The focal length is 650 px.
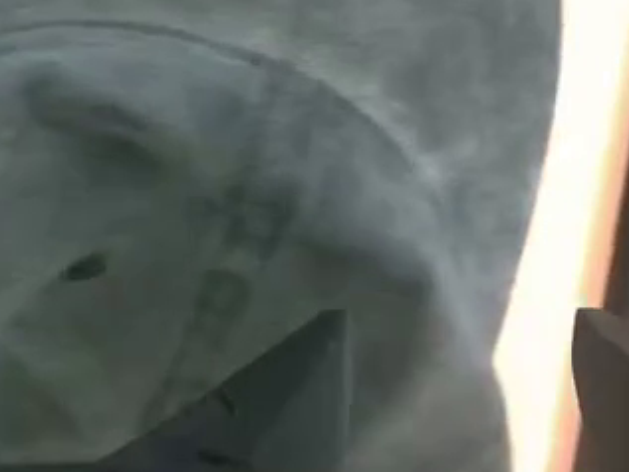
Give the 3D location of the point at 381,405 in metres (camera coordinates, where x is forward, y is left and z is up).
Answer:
(0.137, -0.015, -0.036)

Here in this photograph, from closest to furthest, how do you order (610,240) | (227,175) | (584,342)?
(584,342) < (227,175) < (610,240)

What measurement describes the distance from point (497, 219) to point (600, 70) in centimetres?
14.3

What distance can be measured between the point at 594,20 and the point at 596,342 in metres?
0.21

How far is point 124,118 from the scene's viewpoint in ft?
0.40

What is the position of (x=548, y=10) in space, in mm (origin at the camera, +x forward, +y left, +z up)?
(159, -61, 59)

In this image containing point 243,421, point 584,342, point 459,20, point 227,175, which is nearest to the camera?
point 243,421

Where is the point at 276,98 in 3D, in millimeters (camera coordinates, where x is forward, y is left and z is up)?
(131, 7, 28)

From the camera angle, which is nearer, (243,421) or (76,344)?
(243,421)

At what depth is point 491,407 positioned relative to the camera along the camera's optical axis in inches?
5.74

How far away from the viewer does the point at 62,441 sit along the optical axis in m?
0.13

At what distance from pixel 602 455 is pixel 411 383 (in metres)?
0.05

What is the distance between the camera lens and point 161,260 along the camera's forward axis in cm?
13.2

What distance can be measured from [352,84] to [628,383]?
0.278 ft

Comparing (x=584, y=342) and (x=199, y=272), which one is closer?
(x=584, y=342)

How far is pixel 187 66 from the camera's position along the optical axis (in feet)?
0.41

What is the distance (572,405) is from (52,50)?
251 mm

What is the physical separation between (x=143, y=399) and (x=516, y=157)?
0.11m

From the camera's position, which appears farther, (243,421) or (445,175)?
(445,175)

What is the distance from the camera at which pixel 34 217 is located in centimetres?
12.6

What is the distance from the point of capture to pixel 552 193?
26.2cm

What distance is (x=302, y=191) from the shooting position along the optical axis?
13.1 centimetres

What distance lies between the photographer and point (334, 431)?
0.09 meters
